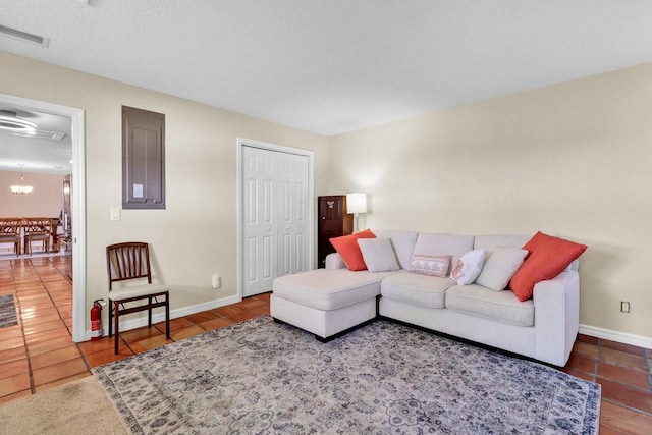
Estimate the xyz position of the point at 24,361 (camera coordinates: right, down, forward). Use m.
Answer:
(-2.38, 1.13, 2.41)

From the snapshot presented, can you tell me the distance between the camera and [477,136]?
3.55 m

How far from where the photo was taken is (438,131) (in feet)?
12.6

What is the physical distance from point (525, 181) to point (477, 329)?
169cm

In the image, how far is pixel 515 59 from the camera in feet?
8.37

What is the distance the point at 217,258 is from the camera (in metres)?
3.77

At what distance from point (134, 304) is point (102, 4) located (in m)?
2.53

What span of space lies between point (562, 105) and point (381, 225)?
2427 mm

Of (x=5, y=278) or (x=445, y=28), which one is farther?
(x=5, y=278)

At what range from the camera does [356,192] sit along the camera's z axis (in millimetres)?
4773

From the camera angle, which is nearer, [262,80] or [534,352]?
[534,352]

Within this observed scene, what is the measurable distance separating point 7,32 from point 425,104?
12.2 ft

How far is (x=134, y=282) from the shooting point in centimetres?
313

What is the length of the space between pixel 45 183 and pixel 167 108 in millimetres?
9890

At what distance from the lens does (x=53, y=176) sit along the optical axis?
1008 centimetres

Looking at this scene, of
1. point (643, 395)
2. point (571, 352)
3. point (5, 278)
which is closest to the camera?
point (643, 395)

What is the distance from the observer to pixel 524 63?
8.60 ft

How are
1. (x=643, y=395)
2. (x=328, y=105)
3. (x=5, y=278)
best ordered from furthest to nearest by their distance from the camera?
(x=5, y=278), (x=328, y=105), (x=643, y=395)

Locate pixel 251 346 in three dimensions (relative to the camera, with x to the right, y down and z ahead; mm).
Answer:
(-649, 1122, 2648)

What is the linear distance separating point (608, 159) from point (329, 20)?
9.13 feet

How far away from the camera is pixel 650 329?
8.66ft

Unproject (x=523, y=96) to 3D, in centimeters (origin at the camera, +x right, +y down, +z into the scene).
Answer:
(209, -128, 323)

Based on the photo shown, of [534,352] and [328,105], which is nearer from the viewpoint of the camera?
[534,352]
